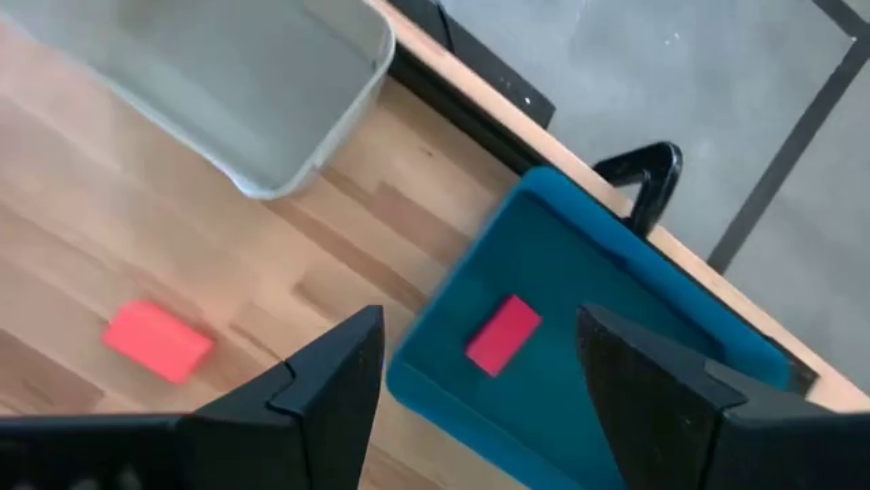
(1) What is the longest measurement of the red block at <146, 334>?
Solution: Maybe 0.062 m.
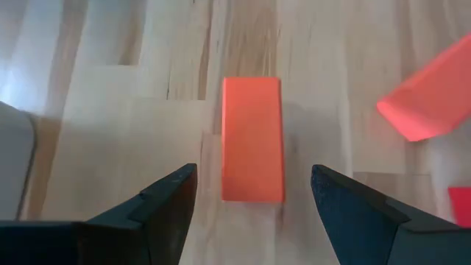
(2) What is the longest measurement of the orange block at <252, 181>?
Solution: Maybe 0.058 m.
